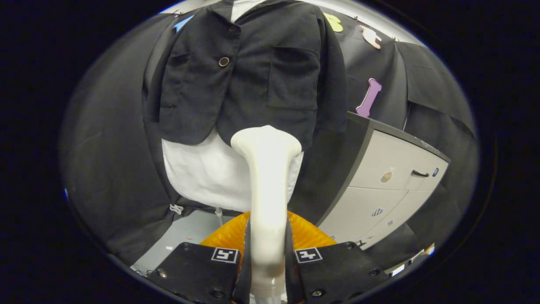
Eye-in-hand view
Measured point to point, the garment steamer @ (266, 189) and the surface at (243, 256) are 2.8in apart.
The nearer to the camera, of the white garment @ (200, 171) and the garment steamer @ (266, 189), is the garment steamer.
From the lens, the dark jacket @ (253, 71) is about 8.4in away.
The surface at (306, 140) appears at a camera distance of 10.1in.
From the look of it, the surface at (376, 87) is 23.6in from the camera.
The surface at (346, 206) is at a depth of 11.3in.
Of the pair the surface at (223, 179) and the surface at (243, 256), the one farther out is the surface at (223, 179).
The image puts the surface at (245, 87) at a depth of 8.9in.
